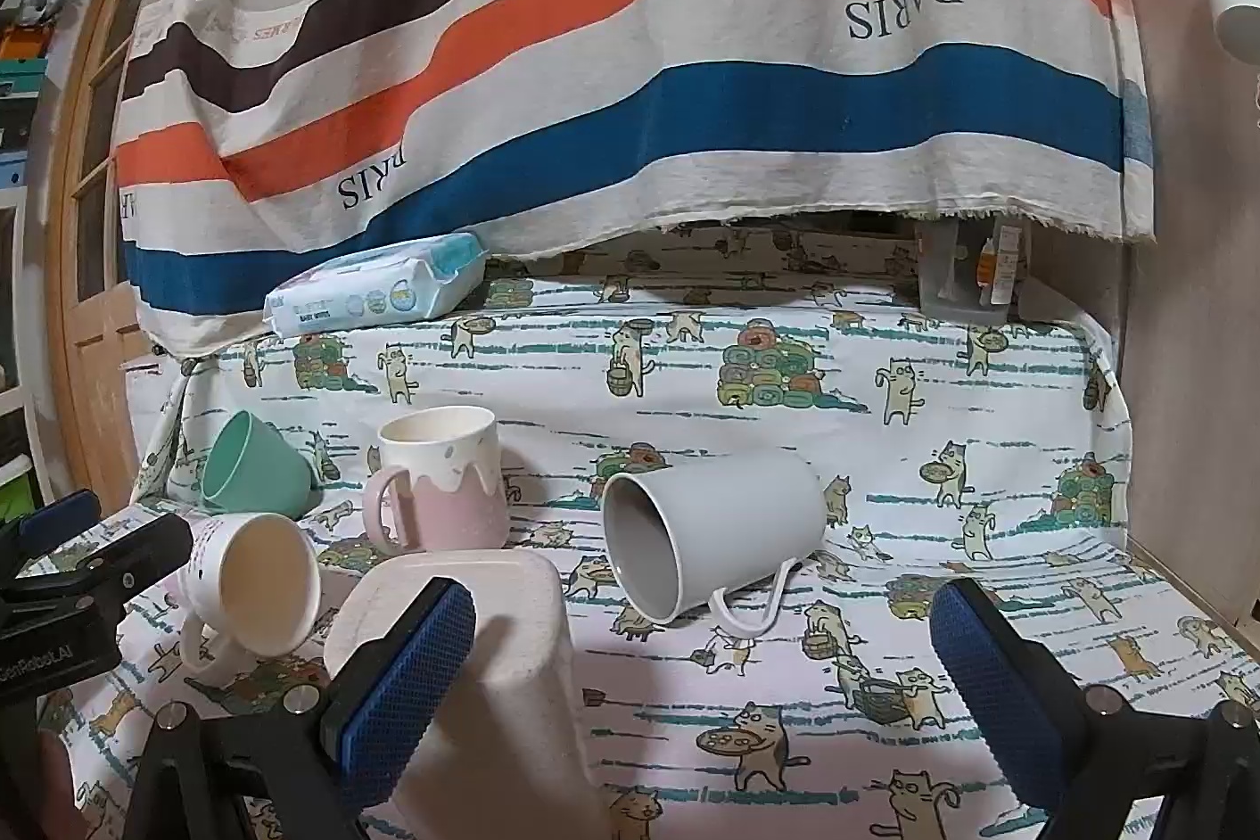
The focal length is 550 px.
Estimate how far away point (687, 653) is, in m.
0.261
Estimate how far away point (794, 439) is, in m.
0.396
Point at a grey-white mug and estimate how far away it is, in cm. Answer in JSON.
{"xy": [719, 534], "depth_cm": 26.8}
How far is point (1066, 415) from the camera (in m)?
0.385
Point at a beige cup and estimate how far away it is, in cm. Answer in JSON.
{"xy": [491, 722], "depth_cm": 10.7}
